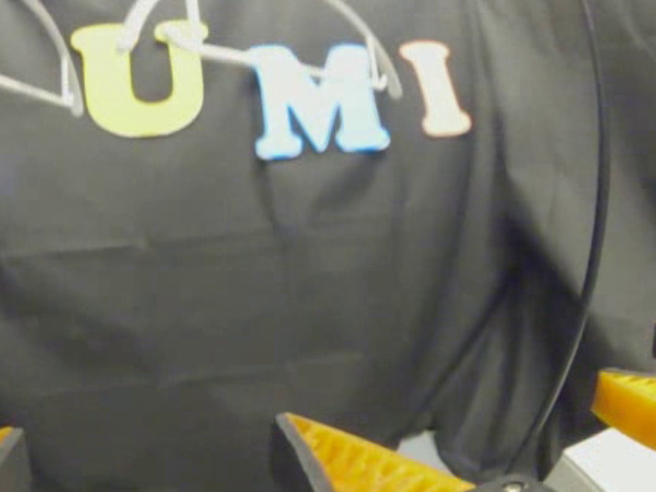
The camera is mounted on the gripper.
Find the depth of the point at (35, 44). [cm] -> Approximately 79 cm.
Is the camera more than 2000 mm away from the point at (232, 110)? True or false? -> False.
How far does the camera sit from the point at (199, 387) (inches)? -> Approximately 41 in.
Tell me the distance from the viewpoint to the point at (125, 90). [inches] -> Approximately 35 in.
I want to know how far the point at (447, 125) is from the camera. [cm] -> Approximately 117 cm.
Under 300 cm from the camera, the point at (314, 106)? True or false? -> True.
